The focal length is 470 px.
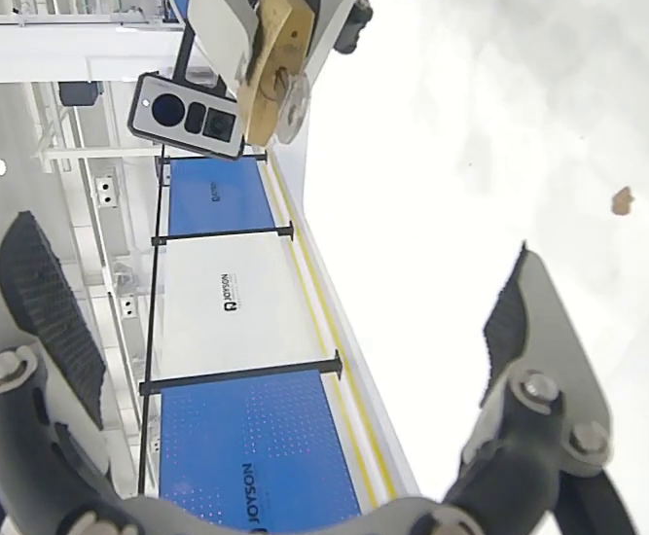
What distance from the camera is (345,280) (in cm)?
64.7

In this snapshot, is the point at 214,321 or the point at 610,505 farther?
the point at 214,321

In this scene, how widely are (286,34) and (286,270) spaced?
3.31 meters

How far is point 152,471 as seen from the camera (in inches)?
87.71

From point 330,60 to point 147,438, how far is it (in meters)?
2.27

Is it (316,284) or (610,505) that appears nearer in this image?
(610,505)

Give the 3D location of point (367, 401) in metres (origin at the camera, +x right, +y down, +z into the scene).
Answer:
(0.216, 0.682, 2.446)

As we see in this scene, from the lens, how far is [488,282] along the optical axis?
13.12 inches

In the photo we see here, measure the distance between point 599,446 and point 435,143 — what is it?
0.33 m

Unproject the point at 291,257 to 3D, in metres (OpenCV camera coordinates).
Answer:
(-0.256, -0.080, 3.562)

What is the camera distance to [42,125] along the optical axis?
507.8cm

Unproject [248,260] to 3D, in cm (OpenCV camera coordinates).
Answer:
(-56.8, -5.5, 345.8)

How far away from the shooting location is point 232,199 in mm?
4031

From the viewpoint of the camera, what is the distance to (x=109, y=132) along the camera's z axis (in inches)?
216.85

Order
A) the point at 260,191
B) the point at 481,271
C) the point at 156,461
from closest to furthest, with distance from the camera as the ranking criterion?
the point at 481,271
the point at 156,461
the point at 260,191

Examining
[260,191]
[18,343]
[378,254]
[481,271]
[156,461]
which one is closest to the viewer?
[18,343]

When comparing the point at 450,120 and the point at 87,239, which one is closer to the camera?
the point at 450,120

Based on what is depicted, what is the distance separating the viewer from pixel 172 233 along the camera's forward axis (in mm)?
3580

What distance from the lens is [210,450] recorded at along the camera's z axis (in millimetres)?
2280

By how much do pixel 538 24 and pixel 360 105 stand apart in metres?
0.29

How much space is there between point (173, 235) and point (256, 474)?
2000 millimetres

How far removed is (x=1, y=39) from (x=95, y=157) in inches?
65.52

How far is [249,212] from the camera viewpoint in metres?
3.91
